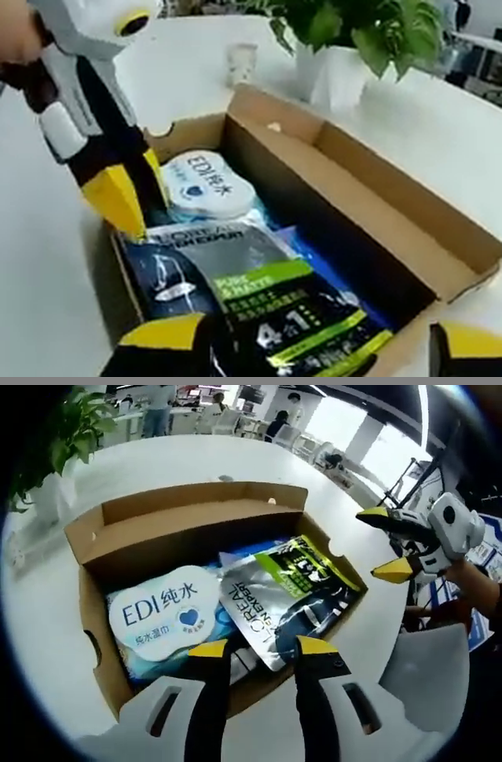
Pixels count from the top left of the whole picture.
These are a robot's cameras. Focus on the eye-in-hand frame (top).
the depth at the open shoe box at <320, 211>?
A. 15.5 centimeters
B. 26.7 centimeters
B
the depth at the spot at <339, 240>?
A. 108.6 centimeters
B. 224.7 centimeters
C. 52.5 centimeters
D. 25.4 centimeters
D
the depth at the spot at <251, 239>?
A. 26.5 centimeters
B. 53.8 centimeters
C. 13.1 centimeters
A
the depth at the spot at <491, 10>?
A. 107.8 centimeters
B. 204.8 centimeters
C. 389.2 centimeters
C
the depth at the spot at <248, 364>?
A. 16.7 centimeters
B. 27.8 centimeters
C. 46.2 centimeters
A
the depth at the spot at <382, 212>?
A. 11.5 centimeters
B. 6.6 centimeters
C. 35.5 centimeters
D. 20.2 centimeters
C
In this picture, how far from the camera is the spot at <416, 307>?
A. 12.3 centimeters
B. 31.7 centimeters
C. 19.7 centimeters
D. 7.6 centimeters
C
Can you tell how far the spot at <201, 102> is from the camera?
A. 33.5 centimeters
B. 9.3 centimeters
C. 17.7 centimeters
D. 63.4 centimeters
D
